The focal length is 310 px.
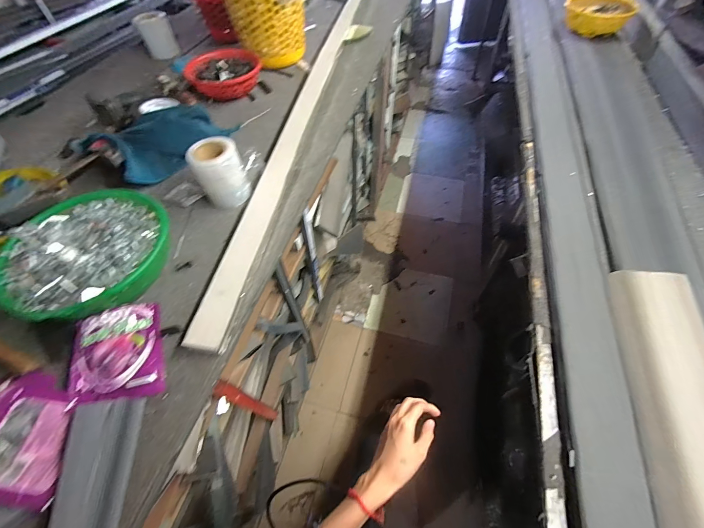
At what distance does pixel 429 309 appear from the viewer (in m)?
1.580

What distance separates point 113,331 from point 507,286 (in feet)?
3.829

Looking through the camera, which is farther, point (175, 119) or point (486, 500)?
point (486, 500)

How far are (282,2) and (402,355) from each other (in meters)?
1.286

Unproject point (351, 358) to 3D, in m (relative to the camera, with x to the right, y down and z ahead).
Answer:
(-0.001, 0.435, 1.445)

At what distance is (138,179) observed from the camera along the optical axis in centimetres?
61.1

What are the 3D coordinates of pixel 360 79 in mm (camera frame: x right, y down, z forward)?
(23, -517, 877)

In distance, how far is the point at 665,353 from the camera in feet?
1.587

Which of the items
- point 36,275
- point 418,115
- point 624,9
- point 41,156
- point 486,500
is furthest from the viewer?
point 418,115

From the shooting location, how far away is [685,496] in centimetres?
39.4

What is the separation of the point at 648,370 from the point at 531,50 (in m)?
1.157

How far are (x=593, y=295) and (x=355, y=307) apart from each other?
3.761 ft

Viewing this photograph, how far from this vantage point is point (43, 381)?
15.42 inches

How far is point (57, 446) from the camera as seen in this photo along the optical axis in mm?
368

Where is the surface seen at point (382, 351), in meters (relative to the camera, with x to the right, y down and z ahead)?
(0.139, 0.396, 1.425)

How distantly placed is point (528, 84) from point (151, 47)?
46.72 inches

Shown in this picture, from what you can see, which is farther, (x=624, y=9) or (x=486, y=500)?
(x=624, y=9)

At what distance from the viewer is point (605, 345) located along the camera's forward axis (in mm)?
512

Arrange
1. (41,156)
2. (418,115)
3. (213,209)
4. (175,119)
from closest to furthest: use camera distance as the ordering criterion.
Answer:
1. (213,209)
2. (175,119)
3. (41,156)
4. (418,115)

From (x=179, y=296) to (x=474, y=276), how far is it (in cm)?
138.5

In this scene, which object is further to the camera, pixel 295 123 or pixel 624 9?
pixel 624 9

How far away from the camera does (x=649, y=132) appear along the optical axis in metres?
0.790

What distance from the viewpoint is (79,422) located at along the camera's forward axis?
367 millimetres
